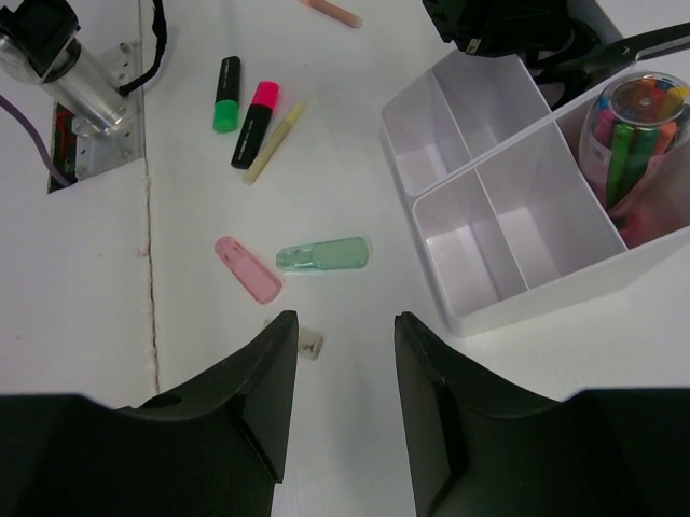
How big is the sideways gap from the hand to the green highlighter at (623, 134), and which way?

right: 13.8 cm

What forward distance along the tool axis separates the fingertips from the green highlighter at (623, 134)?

10.3 cm

